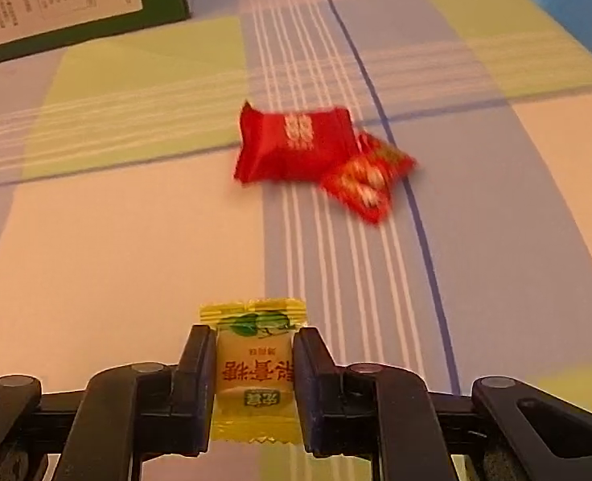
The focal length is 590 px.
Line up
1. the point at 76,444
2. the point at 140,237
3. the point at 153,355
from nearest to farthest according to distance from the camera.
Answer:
the point at 76,444, the point at 153,355, the point at 140,237

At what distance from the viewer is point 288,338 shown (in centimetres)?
14.6

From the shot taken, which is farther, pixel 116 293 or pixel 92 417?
pixel 116 293

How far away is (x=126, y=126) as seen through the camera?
36.6cm

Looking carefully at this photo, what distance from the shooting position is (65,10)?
44.4 cm

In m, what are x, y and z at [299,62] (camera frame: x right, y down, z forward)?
(0.003, -0.120, 0.394)

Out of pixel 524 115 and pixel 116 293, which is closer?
pixel 116 293

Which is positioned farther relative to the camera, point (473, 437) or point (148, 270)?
point (148, 270)

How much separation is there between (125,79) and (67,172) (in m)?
0.101

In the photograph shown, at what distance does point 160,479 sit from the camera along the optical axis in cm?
20.7

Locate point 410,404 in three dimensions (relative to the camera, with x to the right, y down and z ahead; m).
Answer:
(0.017, 0.024, 0.087)

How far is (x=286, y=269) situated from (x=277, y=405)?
13.8 cm

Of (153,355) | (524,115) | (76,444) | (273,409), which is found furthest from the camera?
(524,115)

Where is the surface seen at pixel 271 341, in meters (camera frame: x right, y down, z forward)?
(-0.006, 0.025, 0.145)

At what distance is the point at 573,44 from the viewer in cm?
37.9

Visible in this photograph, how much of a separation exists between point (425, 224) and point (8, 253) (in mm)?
217

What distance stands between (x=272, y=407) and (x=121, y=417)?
61 millimetres

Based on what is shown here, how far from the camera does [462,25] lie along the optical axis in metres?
0.409

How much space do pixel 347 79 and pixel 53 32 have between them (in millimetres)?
259

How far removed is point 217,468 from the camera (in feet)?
0.686

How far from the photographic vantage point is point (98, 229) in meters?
0.304

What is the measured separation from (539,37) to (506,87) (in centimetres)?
7.8

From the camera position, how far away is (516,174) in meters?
0.297
